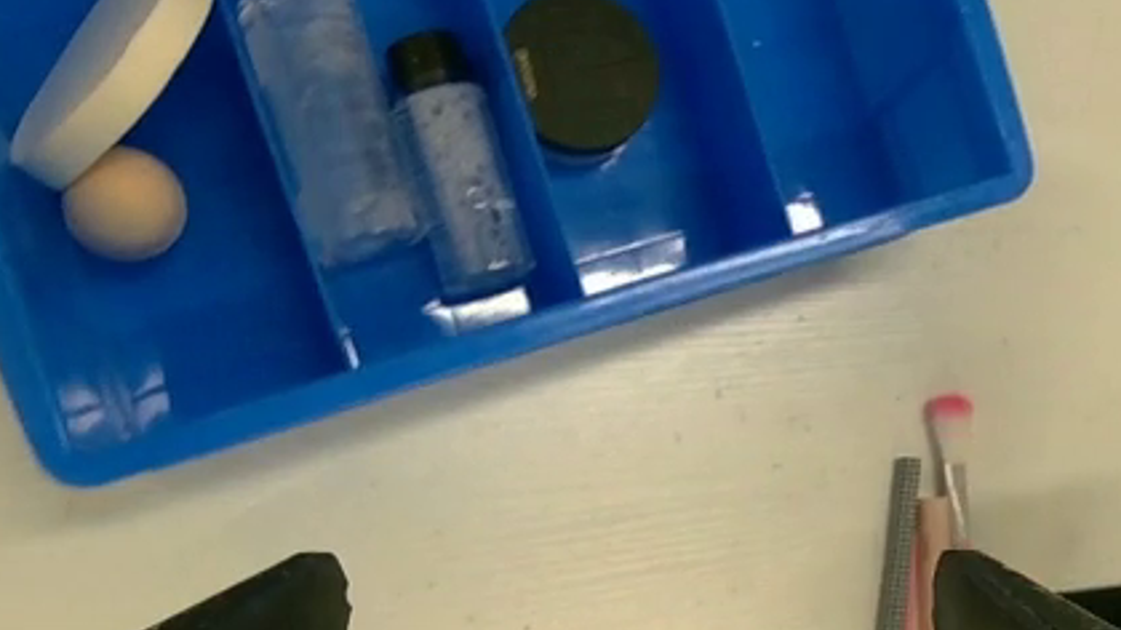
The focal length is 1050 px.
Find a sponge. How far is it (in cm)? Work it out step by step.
Location: (126, 204)
Opposite edges: (86, 249), (167, 168)
Apparent size = sqrt((167 - 86)^2 + (249 - 168)^2) = 115 px
Physical size: about 3.7 cm
Distance = focal length * physical size / apparent size = 1050 * 3.7 / 115 = 33.8 cm
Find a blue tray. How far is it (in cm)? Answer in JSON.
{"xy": [986, 153], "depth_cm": 39.0}
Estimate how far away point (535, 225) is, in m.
0.378
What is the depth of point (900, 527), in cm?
45.6
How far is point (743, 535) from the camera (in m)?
0.440
